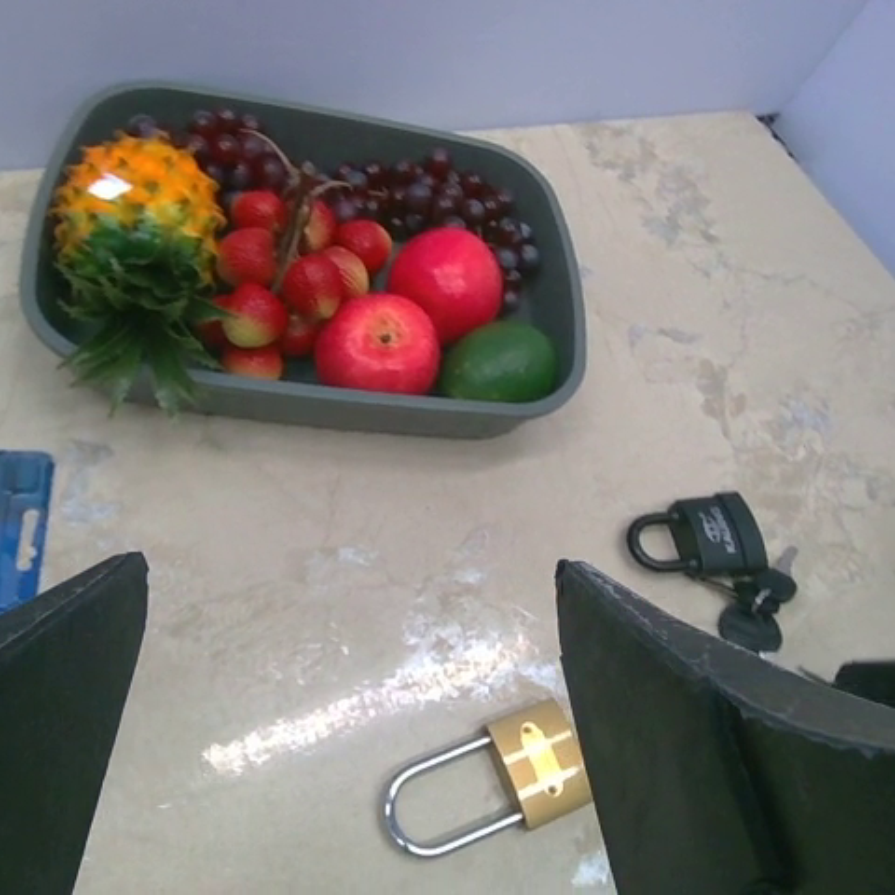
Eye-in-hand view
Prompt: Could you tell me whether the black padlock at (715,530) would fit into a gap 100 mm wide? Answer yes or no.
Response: yes

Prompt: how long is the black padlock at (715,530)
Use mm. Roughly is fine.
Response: 89 mm

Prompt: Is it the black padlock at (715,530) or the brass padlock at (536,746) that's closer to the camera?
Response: the brass padlock

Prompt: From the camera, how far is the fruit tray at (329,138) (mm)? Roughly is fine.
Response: 549 mm

